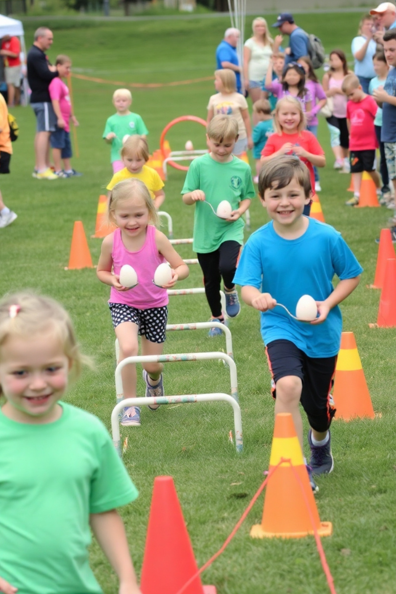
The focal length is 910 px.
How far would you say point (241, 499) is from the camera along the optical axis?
4703 millimetres

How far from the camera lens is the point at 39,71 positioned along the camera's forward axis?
17614 mm

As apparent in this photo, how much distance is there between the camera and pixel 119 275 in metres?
6.01

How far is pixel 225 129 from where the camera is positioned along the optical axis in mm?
7722

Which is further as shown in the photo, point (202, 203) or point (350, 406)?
point (202, 203)

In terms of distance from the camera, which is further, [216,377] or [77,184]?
[77,184]

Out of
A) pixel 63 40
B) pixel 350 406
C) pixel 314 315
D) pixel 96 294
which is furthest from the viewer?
pixel 63 40

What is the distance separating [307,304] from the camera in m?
4.38

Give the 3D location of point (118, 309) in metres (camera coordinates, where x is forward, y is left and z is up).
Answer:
(6.17, 0.54, -0.09)

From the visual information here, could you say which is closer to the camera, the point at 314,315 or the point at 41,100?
the point at 314,315

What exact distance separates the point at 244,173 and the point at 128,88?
32413 millimetres

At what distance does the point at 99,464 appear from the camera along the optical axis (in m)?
2.86

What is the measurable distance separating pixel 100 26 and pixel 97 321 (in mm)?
53841

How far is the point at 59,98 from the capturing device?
18.1 meters

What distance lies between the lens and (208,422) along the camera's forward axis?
606 cm

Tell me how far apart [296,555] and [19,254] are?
850cm

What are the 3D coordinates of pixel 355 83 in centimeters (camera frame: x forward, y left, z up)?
(1325, -230, 313)

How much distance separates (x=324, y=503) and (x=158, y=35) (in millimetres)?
54778

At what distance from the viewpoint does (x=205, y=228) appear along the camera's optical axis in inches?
314

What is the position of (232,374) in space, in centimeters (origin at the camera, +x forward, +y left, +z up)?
(557, -21, -47)

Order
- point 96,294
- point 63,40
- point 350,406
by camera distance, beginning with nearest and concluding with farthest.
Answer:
1. point 350,406
2. point 96,294
3. point 63,40

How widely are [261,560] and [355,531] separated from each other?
52cm

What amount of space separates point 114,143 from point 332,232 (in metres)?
8.51
